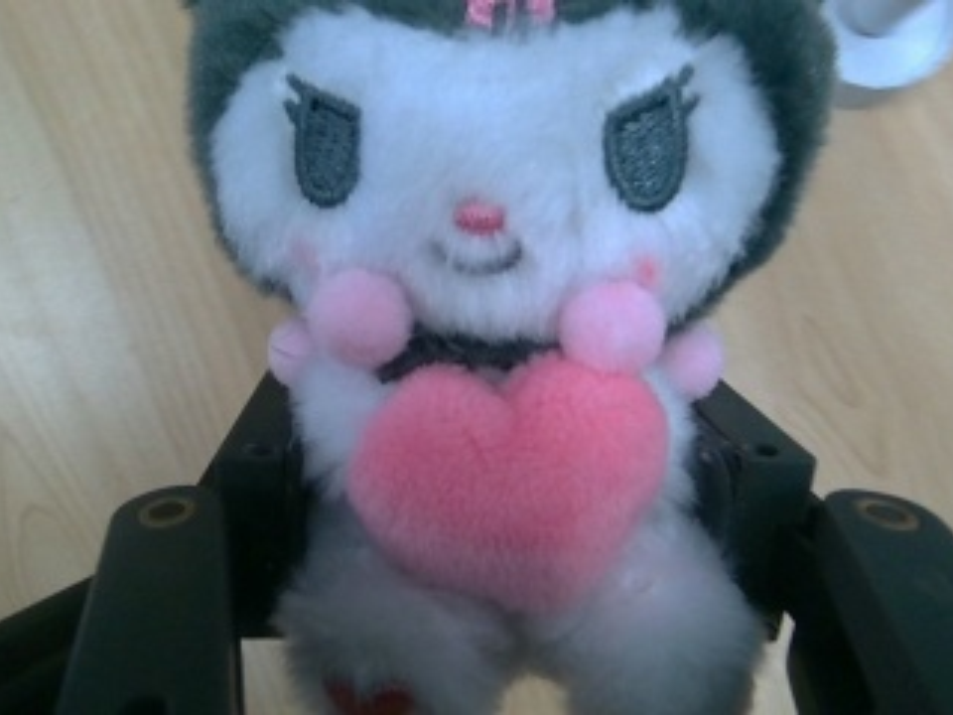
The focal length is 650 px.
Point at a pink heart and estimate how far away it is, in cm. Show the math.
Pixel: (507, 475)
Edge pixels: (370, 428), (639, 514)
Apparent span = √((639 − 370)² + (514 − 428)²) = 282 px
Real span ≈ 3.0 cm
Depth = focal length × real span ÷ apparent span = 650 × 3.0 ÷ 282 = 6.9 cm
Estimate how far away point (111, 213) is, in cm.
23.5
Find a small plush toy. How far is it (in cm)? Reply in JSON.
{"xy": [507, 171], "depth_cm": 6.4}
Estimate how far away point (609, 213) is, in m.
0.066
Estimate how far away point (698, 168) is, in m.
0.066
